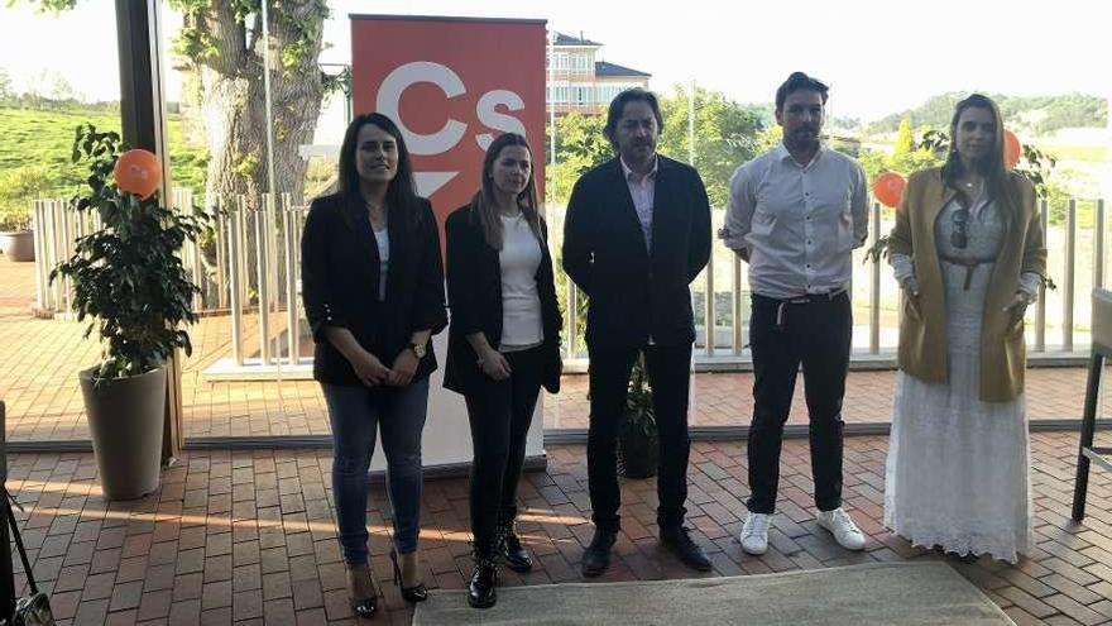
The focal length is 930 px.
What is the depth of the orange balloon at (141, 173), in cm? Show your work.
Endpoints: (140, 148), (140, 198)
Physical size ≈ 21.0 cm
Size in pixels = 198 - 148 = 50 px
Distance from the camera = focal length * physical size / size in pixels = 930 * 21.0 / 50 = 390.6 cm
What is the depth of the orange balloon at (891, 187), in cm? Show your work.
Endpoints: (889, 171), (889, 207)
Physical size ≈ 19.0 cm
Size in pixels = 207 - 171 = 36 px
Distance from the camera = focal length * physical size / size in pixels = 930 * 19.0 / 36 = 490.8 cm
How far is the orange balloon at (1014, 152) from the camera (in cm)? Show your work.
Endpoints: (1010, 130), (1011, 170)
Physical size ≈ 17.7 cm
Size in pixels = sqrt((1011 - 1010)^2 + (170 - 130)^2) = 40 px
Distance from the camera = focal length * physical size / size in pixels = 930 * 17.7 / 40 = 411.5 cm
